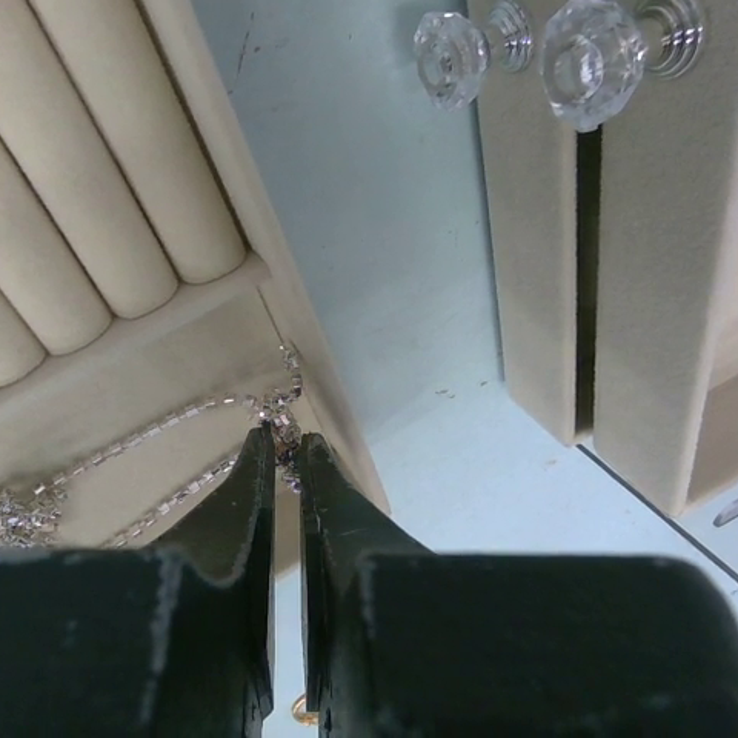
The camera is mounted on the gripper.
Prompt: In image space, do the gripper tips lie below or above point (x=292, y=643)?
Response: above

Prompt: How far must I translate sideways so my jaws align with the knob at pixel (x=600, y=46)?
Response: right by 5.0 cm

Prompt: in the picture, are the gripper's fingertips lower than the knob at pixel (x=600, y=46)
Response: yes

